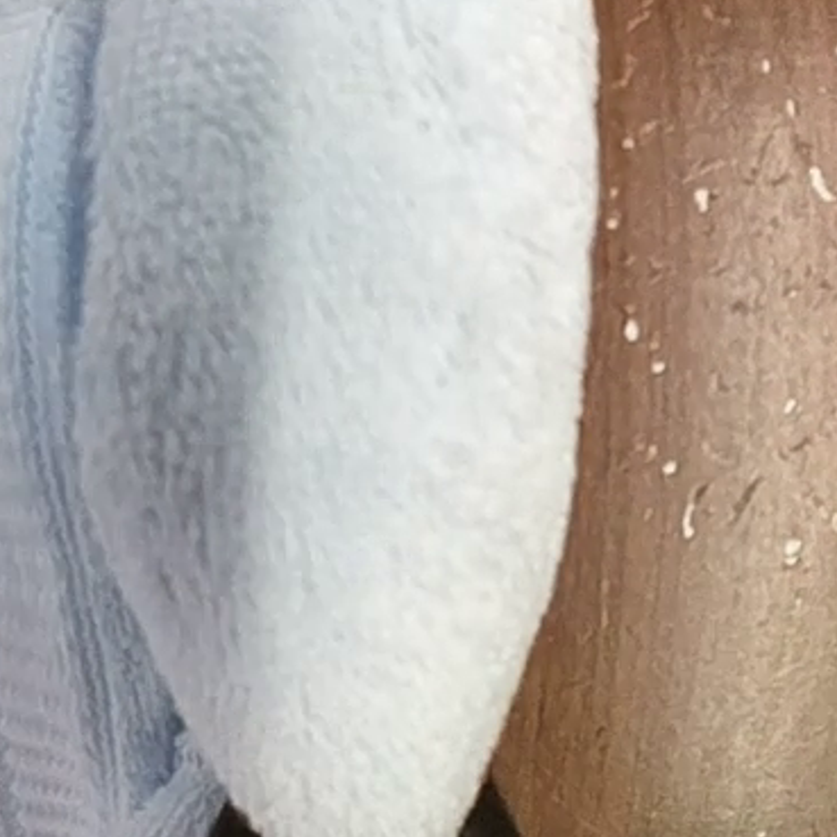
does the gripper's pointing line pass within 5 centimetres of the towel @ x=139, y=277 no
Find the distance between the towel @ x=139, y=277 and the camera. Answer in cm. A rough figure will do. approx. 7 centimetres
